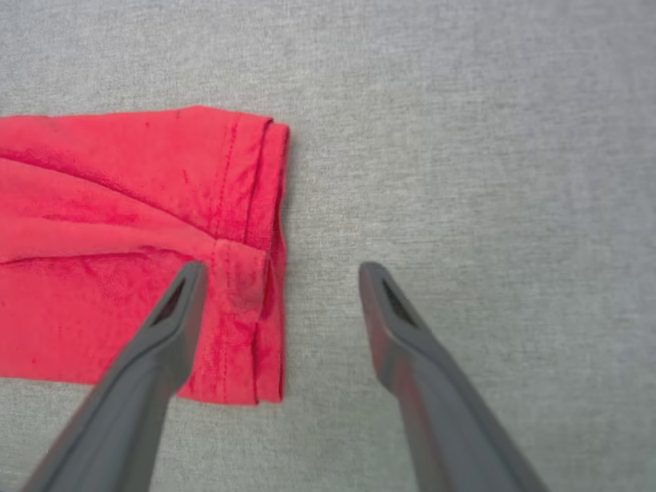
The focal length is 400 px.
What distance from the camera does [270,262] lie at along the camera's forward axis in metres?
0.16

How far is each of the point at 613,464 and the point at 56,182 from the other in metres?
0.25

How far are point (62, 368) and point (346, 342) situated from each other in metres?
0.14

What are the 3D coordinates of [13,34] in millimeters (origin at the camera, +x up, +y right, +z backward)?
(130, -190, -212)

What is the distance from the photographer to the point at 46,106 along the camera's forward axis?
195 millimetres

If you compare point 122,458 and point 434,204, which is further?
point 434,204

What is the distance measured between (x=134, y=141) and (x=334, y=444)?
15.9cm

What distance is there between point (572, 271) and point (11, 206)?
24.6 centimetres

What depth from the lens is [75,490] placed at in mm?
51

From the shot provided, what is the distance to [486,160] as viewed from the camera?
0.559 ft

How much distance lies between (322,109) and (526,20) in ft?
0.32

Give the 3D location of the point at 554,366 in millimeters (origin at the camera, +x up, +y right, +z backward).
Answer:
(-46, 85, -158)

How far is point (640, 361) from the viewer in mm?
156

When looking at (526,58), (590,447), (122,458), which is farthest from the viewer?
(526,58)

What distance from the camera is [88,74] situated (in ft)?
0.65

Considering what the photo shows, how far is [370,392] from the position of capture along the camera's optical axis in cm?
16.2

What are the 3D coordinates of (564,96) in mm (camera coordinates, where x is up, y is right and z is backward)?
(62, 97, -173)

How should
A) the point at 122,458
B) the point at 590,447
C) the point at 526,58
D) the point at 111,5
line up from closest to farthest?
the point at 122,458 → the point at 590,447 → the point at 526,58 → the point at 111,5

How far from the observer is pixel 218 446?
0.17 m

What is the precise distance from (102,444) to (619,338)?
176 mm

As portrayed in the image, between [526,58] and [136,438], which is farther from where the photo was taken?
[526,58]

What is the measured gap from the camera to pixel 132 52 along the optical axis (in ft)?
0.65

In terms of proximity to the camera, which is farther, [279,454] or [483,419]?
[279,454]
